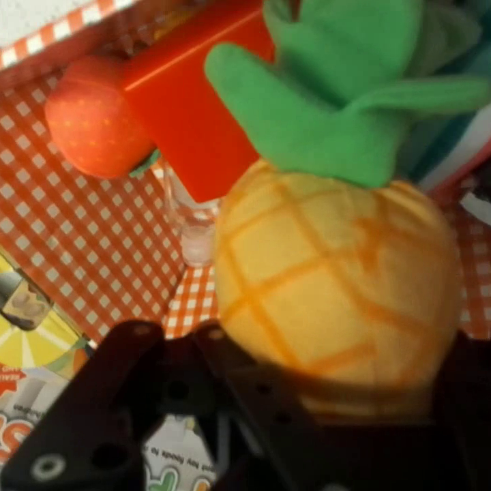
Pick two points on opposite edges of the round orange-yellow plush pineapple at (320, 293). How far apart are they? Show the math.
Real span ≈ 5.7 cm
Endpoints: (215, 278), (458, 314)
Apparent span = sqrt((458 - 215)^2 + (314 - 278)^2) = 246 px
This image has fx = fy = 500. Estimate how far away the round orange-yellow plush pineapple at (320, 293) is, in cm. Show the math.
Distance from the camera = focal length * real span / apparent span = 500 * 5.7 / 246 = 11.6 cm
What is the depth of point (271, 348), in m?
0.11
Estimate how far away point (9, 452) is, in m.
0.26
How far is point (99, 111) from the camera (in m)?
0.21
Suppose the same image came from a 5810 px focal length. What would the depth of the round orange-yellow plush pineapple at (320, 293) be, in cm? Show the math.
Distance from the camera = focal length * real span / apparent span = 5810 * 5.7 / 246 = 134.6 cm
